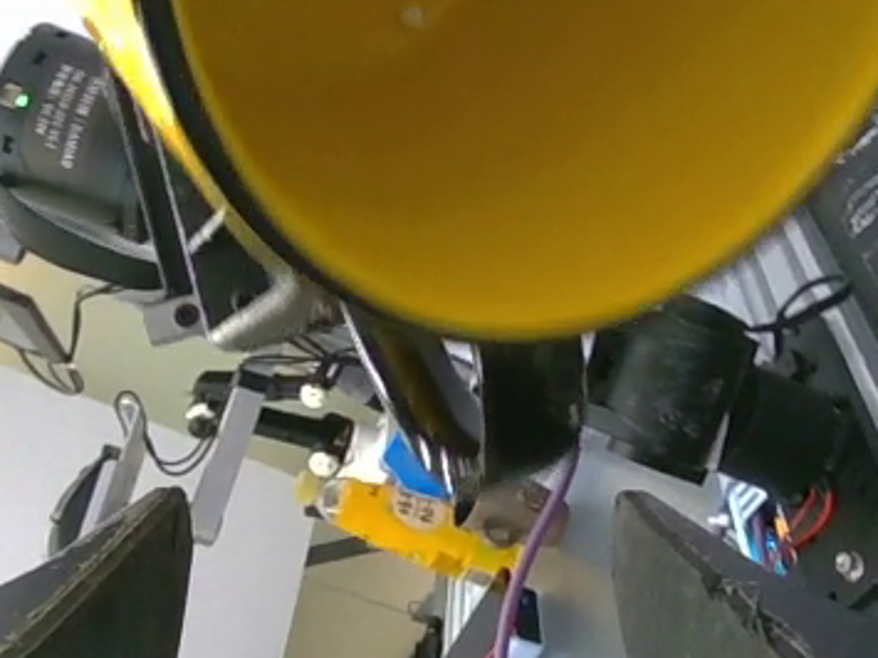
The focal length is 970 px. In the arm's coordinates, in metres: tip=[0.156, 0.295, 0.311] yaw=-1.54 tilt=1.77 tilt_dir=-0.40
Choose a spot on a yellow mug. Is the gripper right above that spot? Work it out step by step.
Yellow mug: pixel (503, 43)
Going straight down, the gripper lands: right of the picture
Gap right in the picture ≈ 0.066 m (as if seen from straight overhead; perspective puts the point's pixel left of the landing spot)
Gap up in the picture ≈ 0.019 m
Picture right, in the arm's axes = (cos(yaw), sin(yaw)) = (cos(-1.54), sin(-1.54)) = (0.031, -1.000)
Picture up, in the arm's axes = (-sin(yaw), cos(yaw)) = (1.000, 0.031)
Move = gap right × picture right + gap up × picture up = 0.066 × (0.031, -1.000) + 0.019 × (1.000, 0.031) = (0.021, -0.065) m
Target = tip + move = (0.156, 0.295) + (0.021, -0.065) = (0.177, 0.230) m
Distance to move = √(0.021² + (-0.065)²) = 0.068 m
Lined up (within 0.02 m)? 0.068 ≥ 0.02, so no
